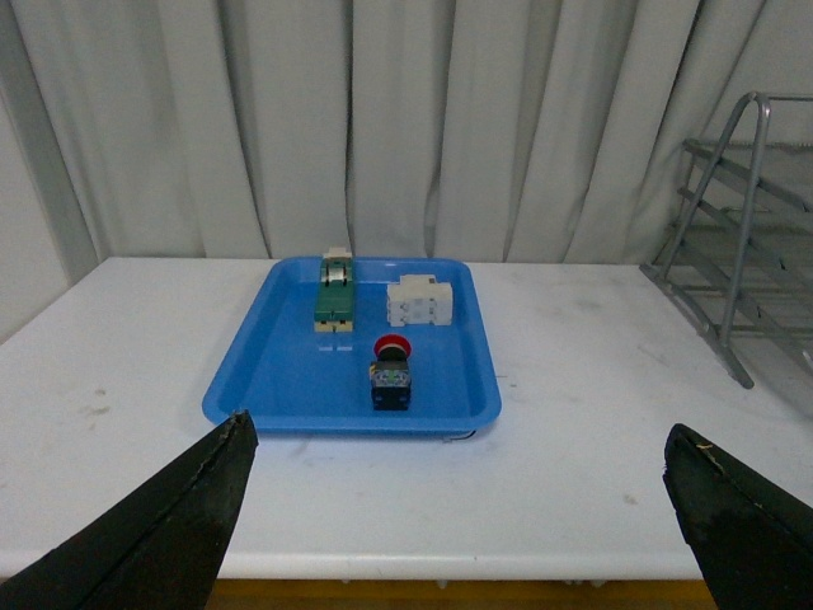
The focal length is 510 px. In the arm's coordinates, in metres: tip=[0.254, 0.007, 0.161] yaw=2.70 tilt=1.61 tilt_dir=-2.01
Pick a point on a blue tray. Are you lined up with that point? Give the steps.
Blue tray: pixel (300, 380)
Going straight down, the gripper lands: below the image
Offset right in the image ≈ -0.111 m
Offset up in the image ≈ 0.352 m
Image right, in the arm's axes = (cos(yaw), sin(yaw)) = (cos(2.70), sin(2.70)) = (-0.904, 0.427)
Image up, in the arm's axes = (-sin(yaw), cos(yaw)) = (-0.427, -0.904)
Move = offset right * image right + offset up * image up = -0.111 * (-0.904, 0.427) + 0.352 * (-0.427, -0.904) = (-0.050, -0.366) m
New position = tip + move = (0.254, 0.007) + (-0.050, -0.366) = (0.204, -0.359) m
Distance to move = sqrt((-0.050)^2 + (-0.366)^2) = 0.369 m
Lined up (within 0.02 m)? 0.369 >= 0.02, so no
